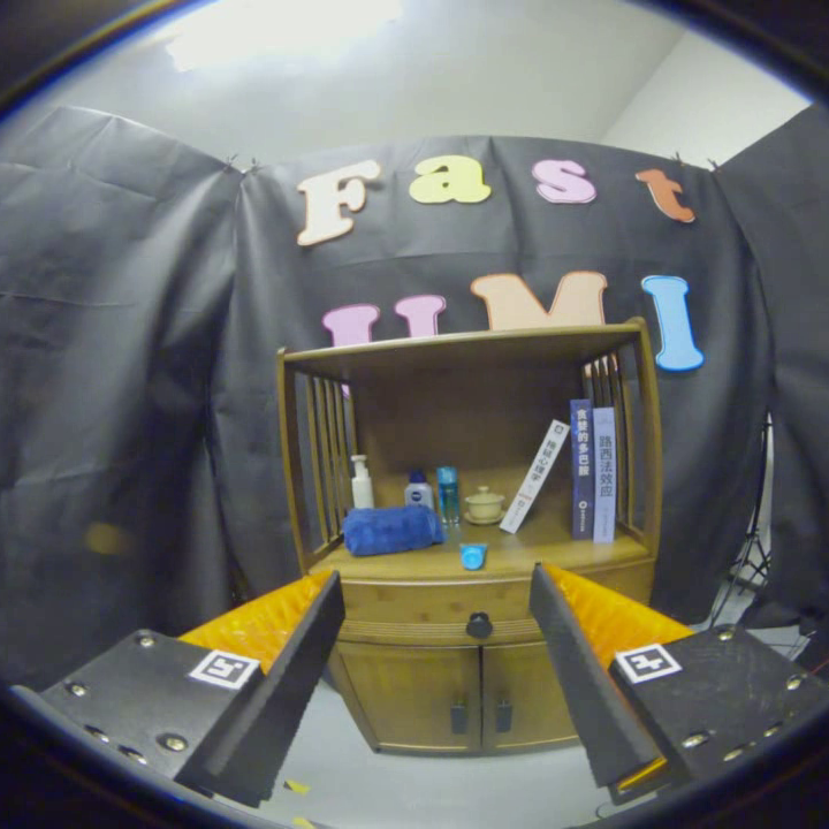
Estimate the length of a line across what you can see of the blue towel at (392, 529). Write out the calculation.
Real size ≈ 17.5 cm
Endpoints: (343, 533), (442, 527)
Size in the image = √((442 - 343)² + (533 - 527)²) = 99 px
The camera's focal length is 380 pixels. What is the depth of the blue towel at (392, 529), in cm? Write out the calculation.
Depth = focal length × real size / size in the image = 380 × 17.5 / 99 = 67.2 cm
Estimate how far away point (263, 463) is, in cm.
87.9
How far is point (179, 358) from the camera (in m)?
0.733
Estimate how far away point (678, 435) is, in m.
0.863
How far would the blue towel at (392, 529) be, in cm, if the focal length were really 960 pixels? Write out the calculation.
Depth = focal length × real size / size in the image = 960 × 17.5 / 99 = 169.7 cm
